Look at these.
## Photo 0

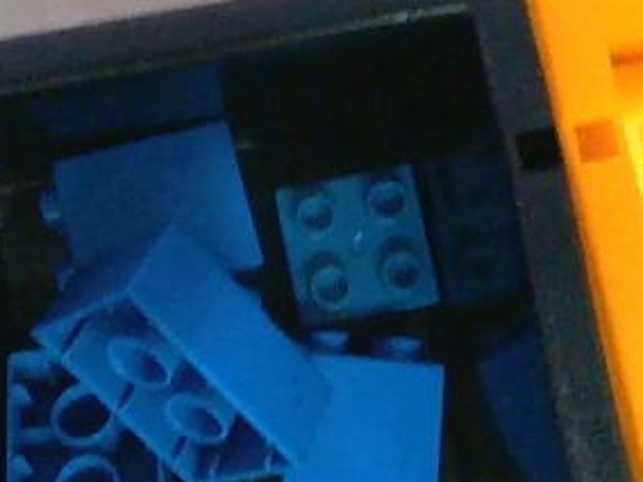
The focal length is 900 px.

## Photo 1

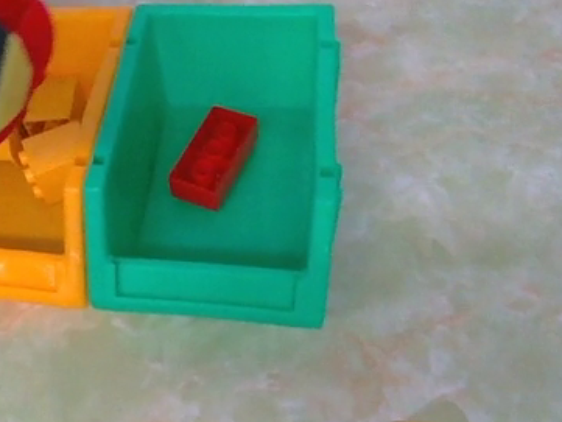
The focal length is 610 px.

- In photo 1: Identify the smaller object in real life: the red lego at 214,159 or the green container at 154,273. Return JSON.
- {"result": "red lego"}
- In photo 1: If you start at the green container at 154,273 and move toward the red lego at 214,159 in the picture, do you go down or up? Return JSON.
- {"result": "up"}
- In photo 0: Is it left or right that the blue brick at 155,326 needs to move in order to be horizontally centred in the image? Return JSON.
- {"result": "right"}
